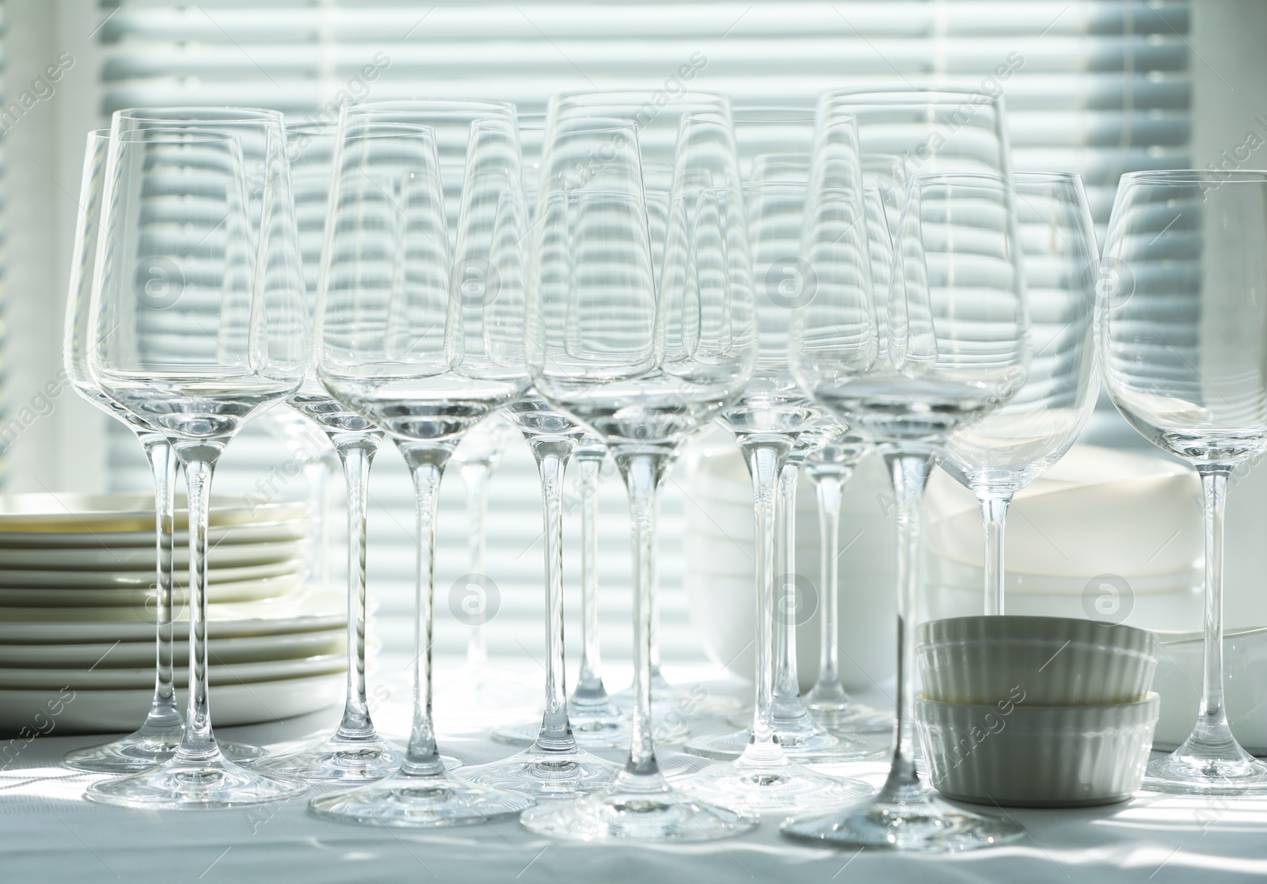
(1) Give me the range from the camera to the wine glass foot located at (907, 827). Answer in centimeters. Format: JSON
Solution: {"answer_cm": 62.1}
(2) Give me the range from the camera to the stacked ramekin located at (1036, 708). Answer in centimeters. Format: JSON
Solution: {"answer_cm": 66.4}
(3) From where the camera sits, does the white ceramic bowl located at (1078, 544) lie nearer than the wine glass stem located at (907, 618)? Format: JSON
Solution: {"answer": false}
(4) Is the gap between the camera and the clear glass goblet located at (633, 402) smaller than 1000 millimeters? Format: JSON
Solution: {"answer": true}
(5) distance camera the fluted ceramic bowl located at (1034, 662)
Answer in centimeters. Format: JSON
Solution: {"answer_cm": 66.9}
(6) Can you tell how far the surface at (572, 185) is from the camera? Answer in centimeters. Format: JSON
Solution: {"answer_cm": 64.0}
